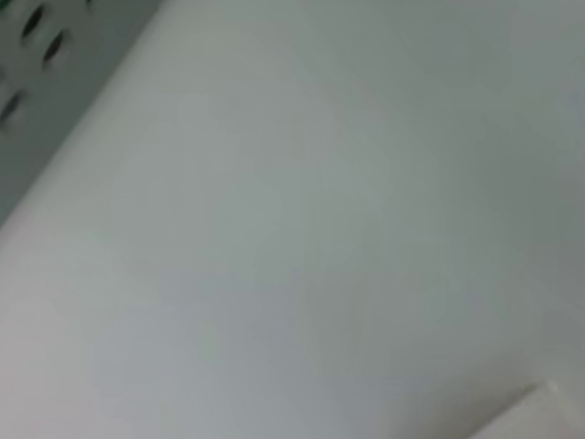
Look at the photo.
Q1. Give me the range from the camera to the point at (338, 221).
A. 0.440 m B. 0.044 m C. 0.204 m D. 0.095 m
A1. C

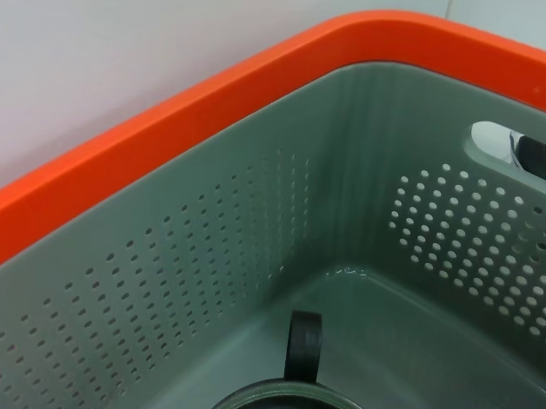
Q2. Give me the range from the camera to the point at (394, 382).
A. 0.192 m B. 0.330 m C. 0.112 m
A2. B

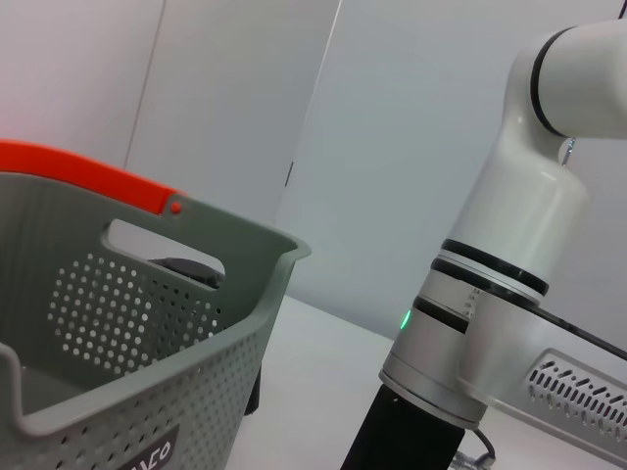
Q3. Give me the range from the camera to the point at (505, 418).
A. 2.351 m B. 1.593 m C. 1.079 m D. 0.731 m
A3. D

